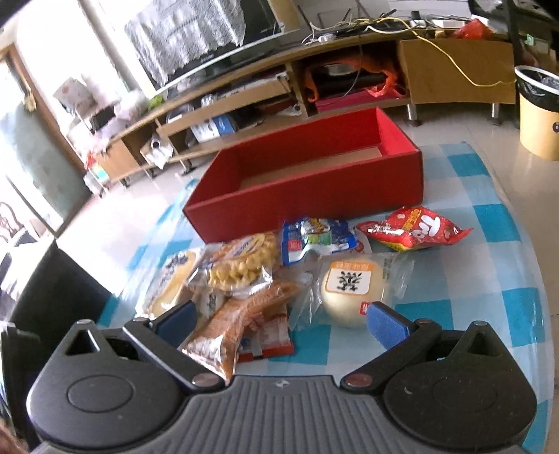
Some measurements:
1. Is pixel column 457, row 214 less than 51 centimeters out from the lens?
yes
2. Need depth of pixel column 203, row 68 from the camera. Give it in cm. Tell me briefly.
Close to 111.8 centimeters.
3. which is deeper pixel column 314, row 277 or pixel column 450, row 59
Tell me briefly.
Farther: pixel column 450, row 59
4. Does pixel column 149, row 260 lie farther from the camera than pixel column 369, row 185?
yes
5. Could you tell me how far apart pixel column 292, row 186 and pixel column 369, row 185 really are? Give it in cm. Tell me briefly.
Just about 8.1 centimeters.
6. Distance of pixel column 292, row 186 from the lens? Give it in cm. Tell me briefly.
27.1 centimeters or so.
